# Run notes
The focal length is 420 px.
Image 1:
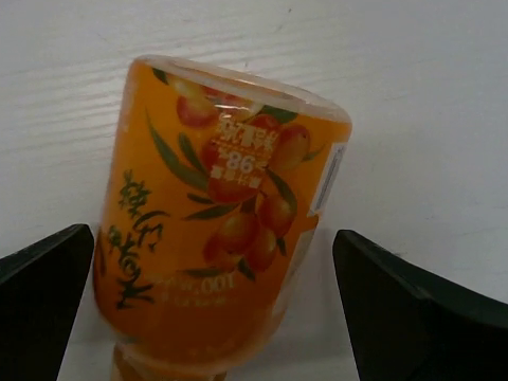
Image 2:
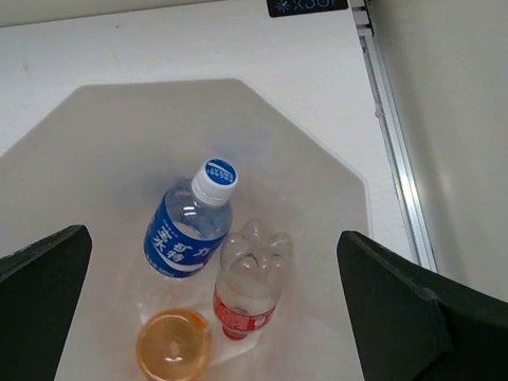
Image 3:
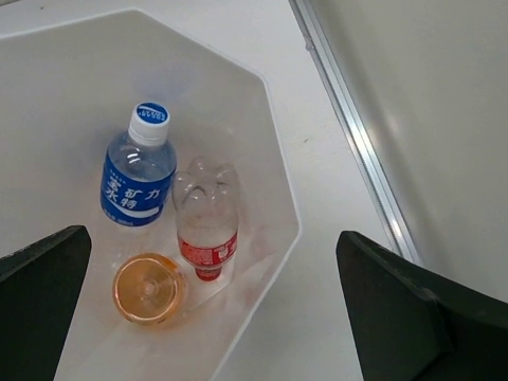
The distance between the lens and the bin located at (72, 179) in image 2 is 10 in.
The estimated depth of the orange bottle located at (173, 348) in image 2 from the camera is 14 in.
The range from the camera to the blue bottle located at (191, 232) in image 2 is 12 in.
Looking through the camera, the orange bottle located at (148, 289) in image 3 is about 15 in away.
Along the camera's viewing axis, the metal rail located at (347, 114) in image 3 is 22 in out.
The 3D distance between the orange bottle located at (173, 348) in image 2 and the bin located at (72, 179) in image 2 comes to 7 in.
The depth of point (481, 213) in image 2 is 18 in.
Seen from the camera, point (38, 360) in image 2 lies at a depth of 4 in.
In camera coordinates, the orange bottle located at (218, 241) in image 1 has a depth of 4 in.
